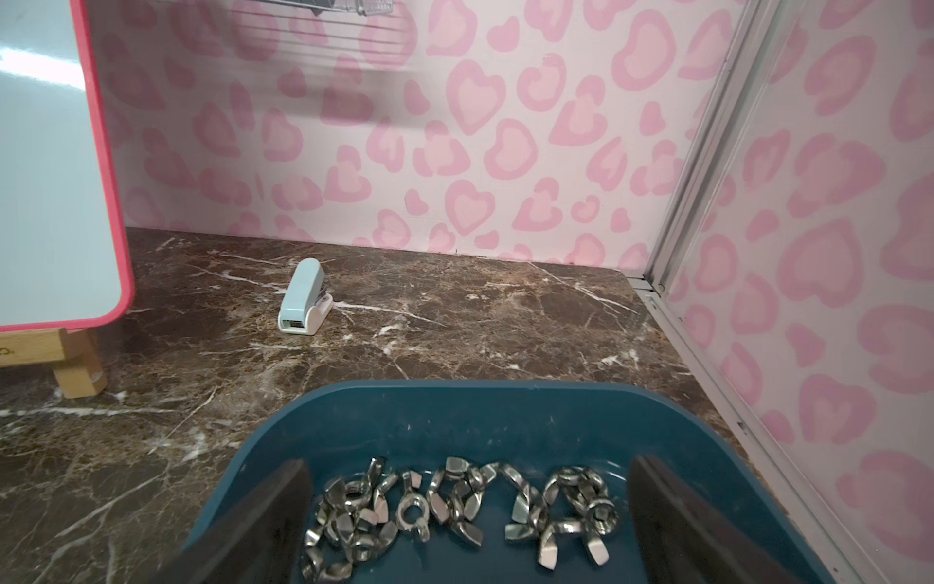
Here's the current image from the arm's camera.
Q1. Forward distance along the approach axis, fingertips to the wooden stand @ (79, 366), in metres?
A1. about 0.123 metres

Q2. Is the tool tip left of the wooden stand? Return a boolean.
A2. false

